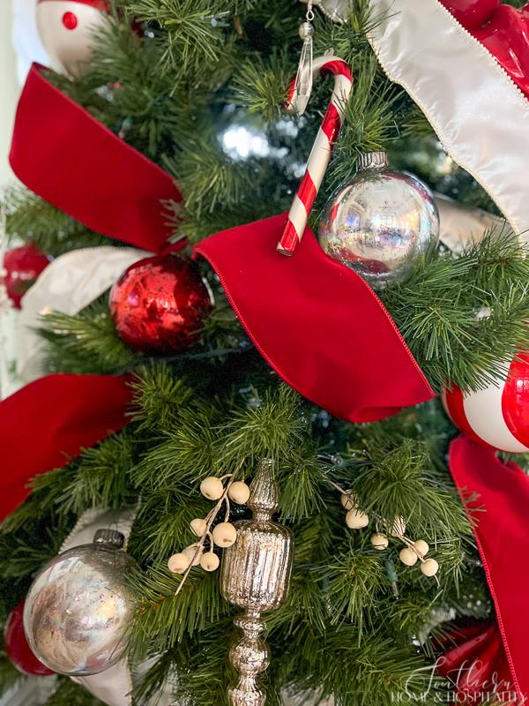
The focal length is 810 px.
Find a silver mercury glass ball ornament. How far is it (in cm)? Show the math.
Pixel: (82, 607)
Edge pixels: (59, 672), (108, 529)
Apparent size = sqrt((108 - 59)^2 + (672 - 529)^2) = 151 px
Real size: about 9.9 cm
Depth = focal length * real size / apparent size = 810 * 9.9 / 151 = 53.1 cm
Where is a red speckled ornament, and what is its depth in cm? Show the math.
Pixel: (160, 304)
Edge pixels: (128, 343), (193, 263)
Apparent size = sqrt((193 - 128)^2 + (343 - 263)^2) = 103 px
Real size: about 7.9 cm
Depth = focal length * real size / apparent size = 810 * 7.9 / 103 = 62.1 cm
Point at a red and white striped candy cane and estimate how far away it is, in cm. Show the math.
Pixel: (316, 150)
Edge pixels: (290, 254), (339, 58)
Apparent size = sqrt((339 - 290)^2 + (254 - 58)^2) = 202 px
Real size: about 13.5 cm
Depth = focal length * real size / apparent size = 810 * 13.5 / 202 = 54.1 cm
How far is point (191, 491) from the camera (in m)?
0.55
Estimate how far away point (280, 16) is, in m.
0.64
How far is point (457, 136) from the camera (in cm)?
57.1
